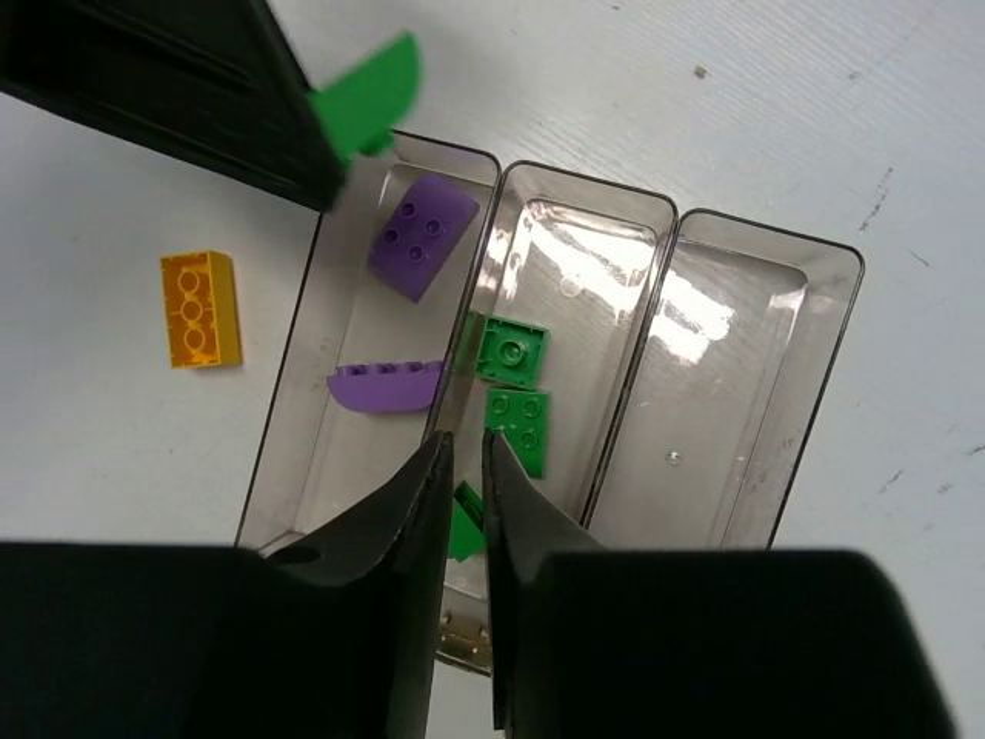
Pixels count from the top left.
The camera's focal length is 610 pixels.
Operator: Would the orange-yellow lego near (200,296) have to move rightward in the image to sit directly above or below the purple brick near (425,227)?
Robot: Yes
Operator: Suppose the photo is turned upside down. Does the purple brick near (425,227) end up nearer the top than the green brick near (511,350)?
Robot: No
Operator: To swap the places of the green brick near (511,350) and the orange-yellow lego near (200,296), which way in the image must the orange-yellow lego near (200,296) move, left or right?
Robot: Right
